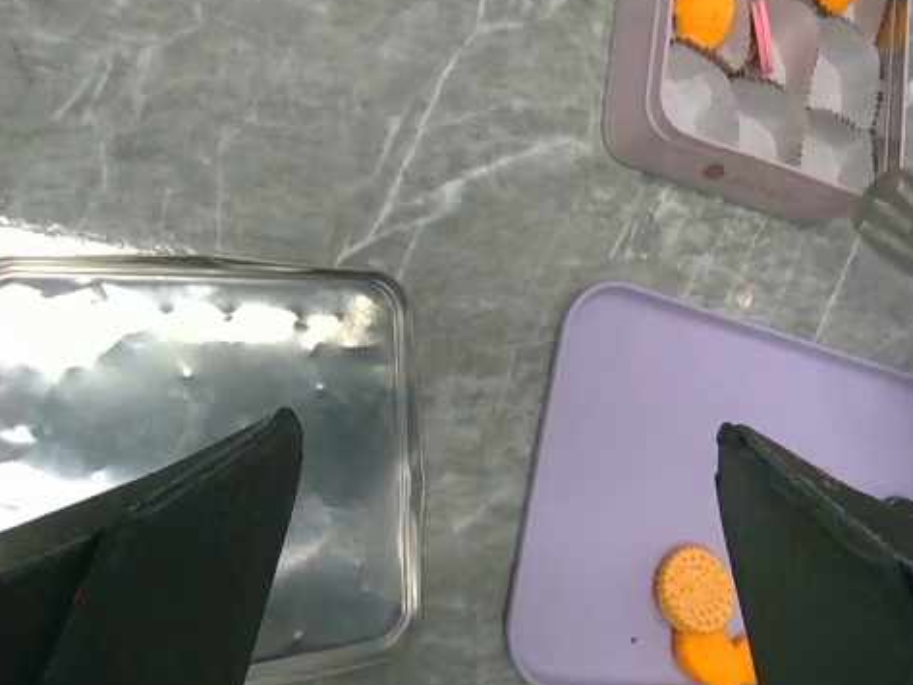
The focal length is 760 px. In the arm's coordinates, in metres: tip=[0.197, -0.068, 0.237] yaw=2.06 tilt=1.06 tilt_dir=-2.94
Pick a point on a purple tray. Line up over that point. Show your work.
Purple tray: pixel (651, 371)
Spot straight below the gripper: (305, 431)
Gap right in the image ≈ 0.190 m
Gap up in the image ≈ 0.037 m
Image right, in the arm's axes = (cos(yaw), sin(yaw)) = (cos(2.06), sin(2.06)) = (-0.470, 0.883)
Image up, in the arm's axes = (-sin(yaw), cos(yaw)) = (-0.883, -0.470)
Move = gap right · image right + gap up · image up = 0.190 · (-0.470, 0.883) + 0.037 · (-0.883, -0.470) = (-0.122, 0.150) m
New position = tip + move = (0.197, -0.068) + (-0.122, 0.150) = (0.075, 0.082) m
Length of the move = √((-0.122)² + 0.150²) = 0.193 m
Lined up already (within 0.02 m)? 0.193 ≥ 0.02, so no
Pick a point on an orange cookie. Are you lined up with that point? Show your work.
Orange cookie: pixel (695, 591)
Spot straight below the gripper: (305, 431)
Gap right in the image ≈ 0.209 m
Gap up in the image ≈ -0.085 m
Image right, in the arm's axes = (cos(yaw), sin(yaw)) = (cos(2.06), sin(2.06)) = (-0.470, 0.883)
Image up, in the arm's axes = (-sin(yaw), cos(yaw)) = (-0.883, -0.470)
Move = gap right · image right + gap up · image up = 0.209 · (-0.470, 0.883) + (-0.085) · (-0.883, -0.470) = (-0.023, 0.224) m
New position = tip + move = (0.197, -0.068) + (-0.023, 0.224) = (0.174, 0.156) m
Length of the move = √((-0.023)² + 0.224²) = 0.225 m
Lined up (within 0.02 m)? 0.225 ≥ 0.02, so no
